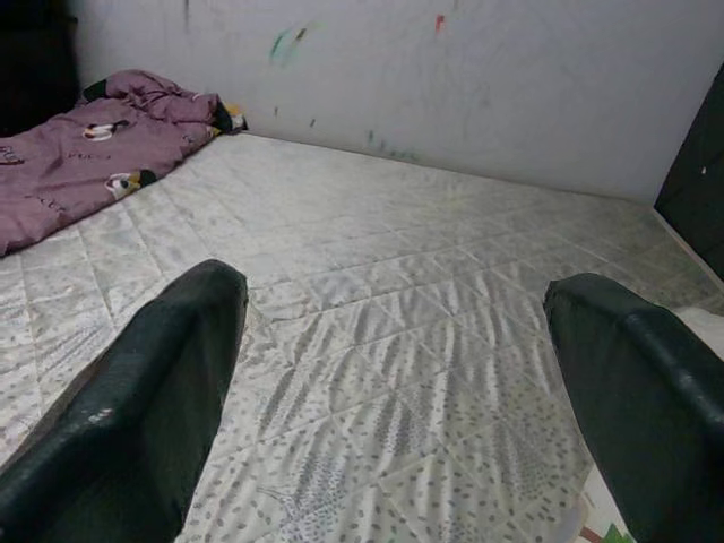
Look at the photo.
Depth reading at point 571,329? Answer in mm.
92 millimeters
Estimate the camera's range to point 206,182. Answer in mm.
1082 millimeters
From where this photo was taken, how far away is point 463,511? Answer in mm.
470 millimeters
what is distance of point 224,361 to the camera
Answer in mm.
88 millimeters
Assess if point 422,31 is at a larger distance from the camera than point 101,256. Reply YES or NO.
YES
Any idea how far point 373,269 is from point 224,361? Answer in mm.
753 millimeters
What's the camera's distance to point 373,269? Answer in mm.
839 millimeters
